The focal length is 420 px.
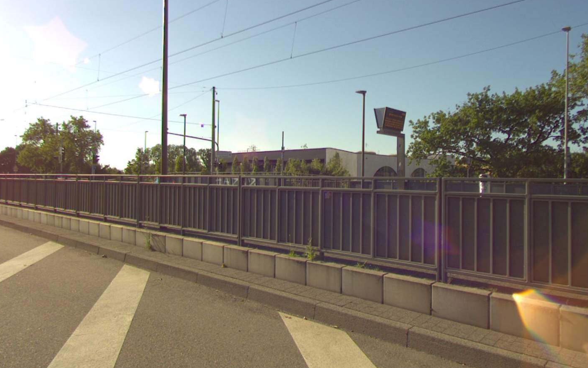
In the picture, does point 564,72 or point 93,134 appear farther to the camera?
point 93,134

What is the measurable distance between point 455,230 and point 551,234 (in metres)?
0.74

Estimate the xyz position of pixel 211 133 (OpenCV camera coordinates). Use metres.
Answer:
(-9.81, -5.75, 49.05)

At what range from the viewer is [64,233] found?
909 cm

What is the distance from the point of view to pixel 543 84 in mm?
28051

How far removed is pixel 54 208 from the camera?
10.3m

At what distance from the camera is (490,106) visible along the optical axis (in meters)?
29.7

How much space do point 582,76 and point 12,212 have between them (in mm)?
28965

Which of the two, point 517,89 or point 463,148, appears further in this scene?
point 463,148

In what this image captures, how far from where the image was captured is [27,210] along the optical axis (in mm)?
11416

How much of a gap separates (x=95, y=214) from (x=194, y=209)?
3.57m

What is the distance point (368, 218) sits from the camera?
14.6ft

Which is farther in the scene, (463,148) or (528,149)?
(463,148)

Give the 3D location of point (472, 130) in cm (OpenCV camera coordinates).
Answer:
(1223, -360, 2881)

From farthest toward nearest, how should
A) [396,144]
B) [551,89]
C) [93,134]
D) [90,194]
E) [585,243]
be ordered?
1. [93,134]
2. [551,89]
3. [396,144]
4. [90,194]
5. [585,243]

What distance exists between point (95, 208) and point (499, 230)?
7.90 m

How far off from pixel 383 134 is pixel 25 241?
12.0 metres

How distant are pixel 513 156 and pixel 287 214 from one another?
32.3m

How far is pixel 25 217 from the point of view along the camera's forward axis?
11.5 meters

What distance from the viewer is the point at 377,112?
15.8 metres

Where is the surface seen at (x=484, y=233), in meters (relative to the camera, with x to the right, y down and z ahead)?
(1.67, 0.42, 3.71)

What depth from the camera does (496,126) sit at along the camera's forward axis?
94.8 feet

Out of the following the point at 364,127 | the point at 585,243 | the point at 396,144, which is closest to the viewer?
the point at 585,243
